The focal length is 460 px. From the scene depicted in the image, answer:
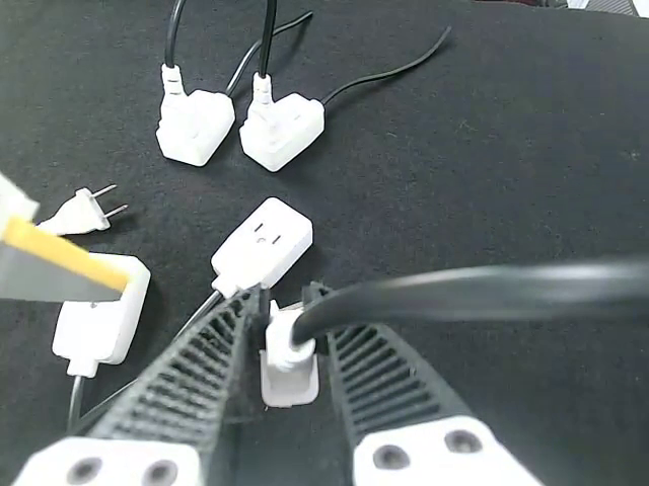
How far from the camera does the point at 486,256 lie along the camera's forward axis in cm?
24.0

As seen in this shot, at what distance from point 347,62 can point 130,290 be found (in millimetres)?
219

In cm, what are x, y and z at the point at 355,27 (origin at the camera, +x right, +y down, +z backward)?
(2.8, -16.0, -35.4)

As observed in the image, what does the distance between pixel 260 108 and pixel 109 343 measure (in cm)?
13.9

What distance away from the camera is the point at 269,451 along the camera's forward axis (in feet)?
0.63

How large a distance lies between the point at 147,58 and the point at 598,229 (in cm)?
31.8

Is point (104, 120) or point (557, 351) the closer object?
point (557, 351)

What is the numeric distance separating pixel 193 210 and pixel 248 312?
158 mm

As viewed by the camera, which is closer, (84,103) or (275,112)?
(275,112)

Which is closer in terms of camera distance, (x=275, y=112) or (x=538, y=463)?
(x=538, y=463)

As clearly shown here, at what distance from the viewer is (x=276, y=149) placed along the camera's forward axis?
0.863 feet

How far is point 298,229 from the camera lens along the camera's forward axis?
228 mm

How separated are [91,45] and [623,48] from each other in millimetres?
392

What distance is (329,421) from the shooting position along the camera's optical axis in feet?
0.65

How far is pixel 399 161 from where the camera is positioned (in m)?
0.28

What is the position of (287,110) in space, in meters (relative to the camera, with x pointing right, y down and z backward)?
(-0.018, -0.074, -0.270)

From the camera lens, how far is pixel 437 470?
6.8 centimetres

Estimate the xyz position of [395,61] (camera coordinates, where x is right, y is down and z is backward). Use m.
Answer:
(0.055, -0.125, -0.330)

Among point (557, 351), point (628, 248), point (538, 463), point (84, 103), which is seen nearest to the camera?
point (538, 463)

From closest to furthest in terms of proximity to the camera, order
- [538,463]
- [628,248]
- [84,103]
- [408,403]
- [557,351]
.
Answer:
1. [408,403]
2. [538,463]
3. [557,351]
4. [628,248]
5. [84,103]

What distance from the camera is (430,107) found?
0.30 metres

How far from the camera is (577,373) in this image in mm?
206

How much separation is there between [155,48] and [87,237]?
170mm
